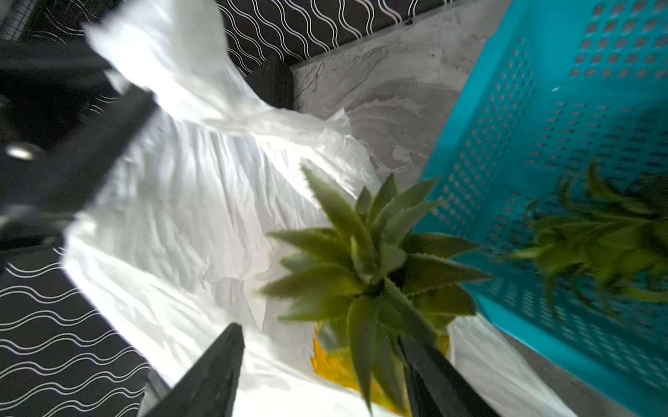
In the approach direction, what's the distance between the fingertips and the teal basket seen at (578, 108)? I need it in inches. 7.7 in
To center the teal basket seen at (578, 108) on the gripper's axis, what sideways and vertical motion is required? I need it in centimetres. right by 25.8 cm, up by 6.3 cm
